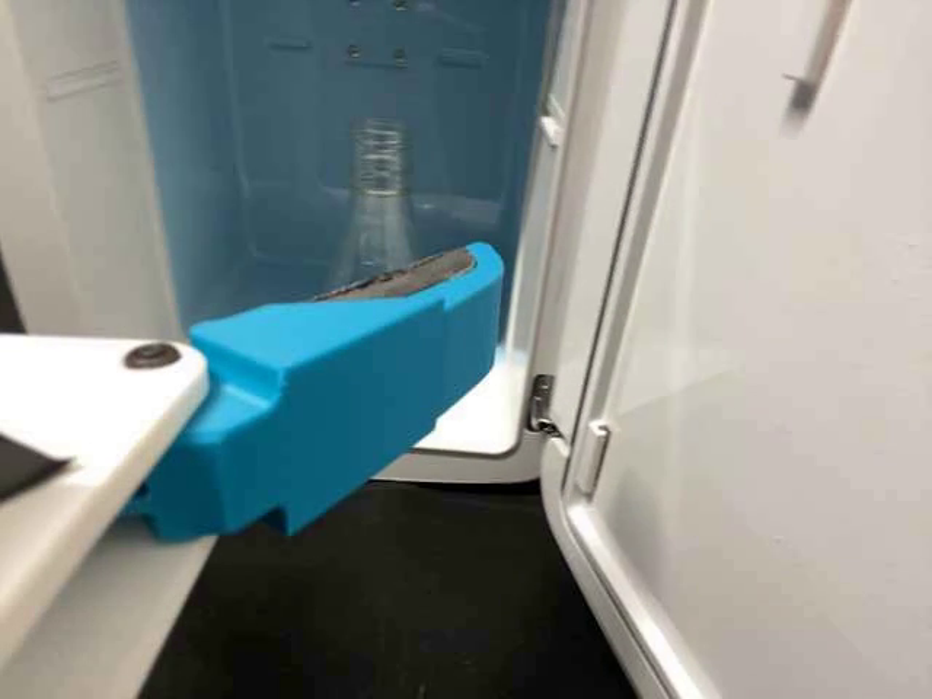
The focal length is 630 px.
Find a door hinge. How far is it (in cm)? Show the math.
Location: (542, 392)
Edges: (543, 374), (543, 433)
Span in pixels = 433 − 374 = 59 px
Physical span ≈ 2.8 cm
Depth = focal length × physical span ÷ span in pixels = 630 × 2.8 ÷ 59 = 29.9 cm
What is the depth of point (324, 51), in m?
0.422
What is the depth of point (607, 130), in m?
0.239
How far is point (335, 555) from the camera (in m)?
0.305
